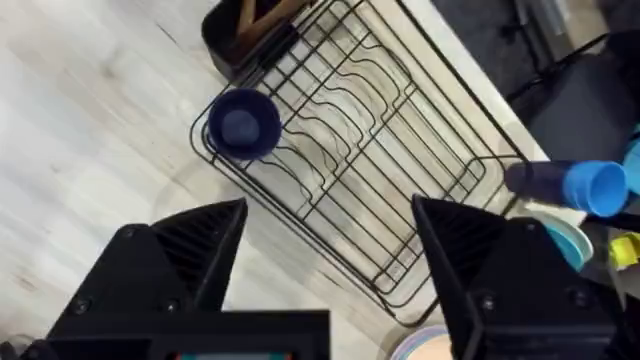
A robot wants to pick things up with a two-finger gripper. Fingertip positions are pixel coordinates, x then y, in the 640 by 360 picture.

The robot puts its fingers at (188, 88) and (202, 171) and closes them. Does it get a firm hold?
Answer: No

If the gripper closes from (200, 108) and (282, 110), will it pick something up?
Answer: Yes

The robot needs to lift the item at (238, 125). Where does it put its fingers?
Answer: [[224, 85], [237, 166]]

